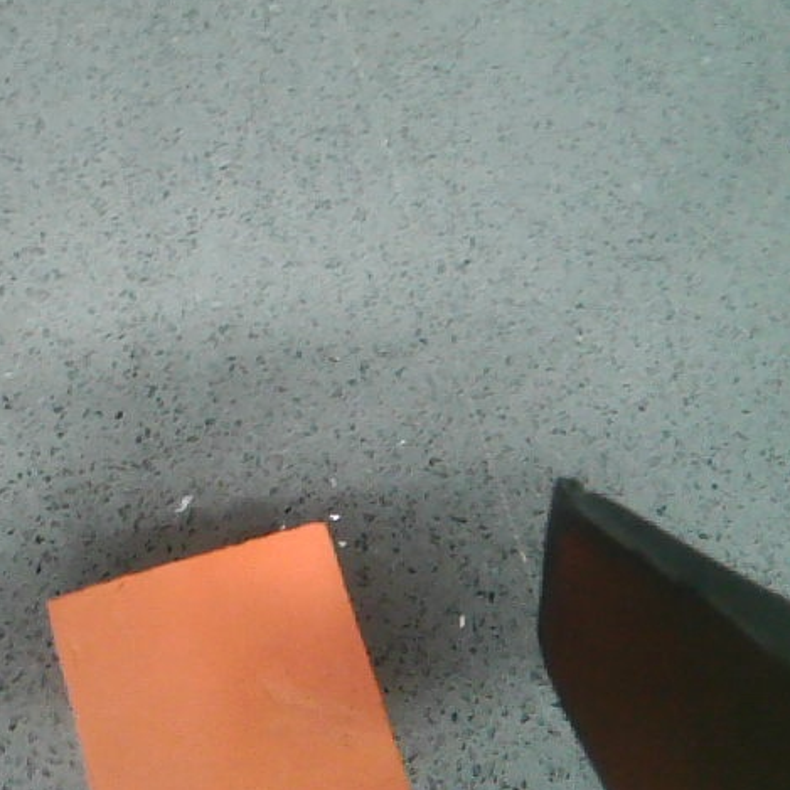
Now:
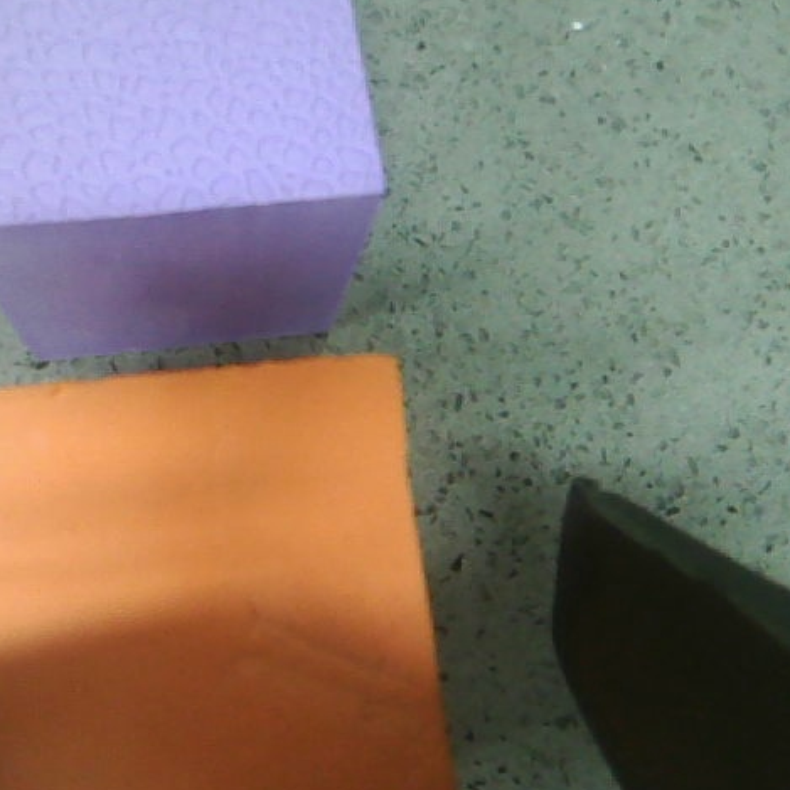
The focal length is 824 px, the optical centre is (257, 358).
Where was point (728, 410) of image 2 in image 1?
[1, 615]
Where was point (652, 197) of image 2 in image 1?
out of view
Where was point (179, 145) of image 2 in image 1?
out of view
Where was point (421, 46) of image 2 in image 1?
out of view
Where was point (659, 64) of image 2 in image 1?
out of view
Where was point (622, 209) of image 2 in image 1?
out of view
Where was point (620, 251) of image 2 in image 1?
out of view
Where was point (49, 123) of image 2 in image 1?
out of view
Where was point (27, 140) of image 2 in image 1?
out of view
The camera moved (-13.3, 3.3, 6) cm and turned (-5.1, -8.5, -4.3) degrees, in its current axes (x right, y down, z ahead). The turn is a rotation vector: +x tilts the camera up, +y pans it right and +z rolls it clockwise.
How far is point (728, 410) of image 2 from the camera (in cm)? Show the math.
In image 1: (1, 615)
Lens distortion: small
Corrected for the turn = (1, 615) rotated by (5.1, 8.5, 4.3) degrees = (119, 515)
Shift in x = 119 - 728 = -609 px
Pixels from centre = 119 - 257 = -138 px
Depth = (focal length * move right - pixels from centre * move ahead) / shift = (824 * (-13.3) - (-138) * 6) / (-609) = (-10959.2 - (-828)) / (-609) = -10131.2 / (-609) = 16.6 cm
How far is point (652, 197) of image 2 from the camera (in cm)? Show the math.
In image 1: out of view, so can't triangulate
Depth: about 18.2 cm
